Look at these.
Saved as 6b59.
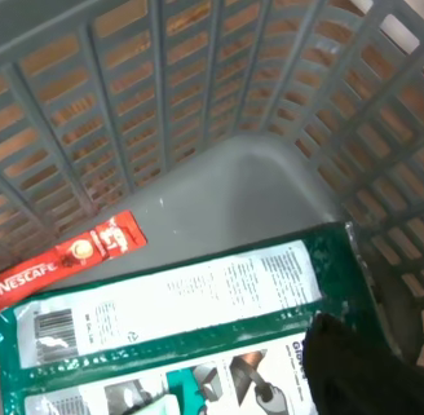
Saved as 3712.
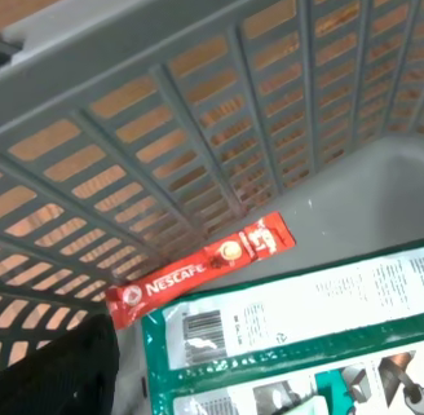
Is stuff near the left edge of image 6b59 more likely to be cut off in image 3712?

no

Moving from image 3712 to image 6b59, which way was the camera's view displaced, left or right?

right

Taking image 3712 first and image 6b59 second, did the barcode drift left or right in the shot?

left

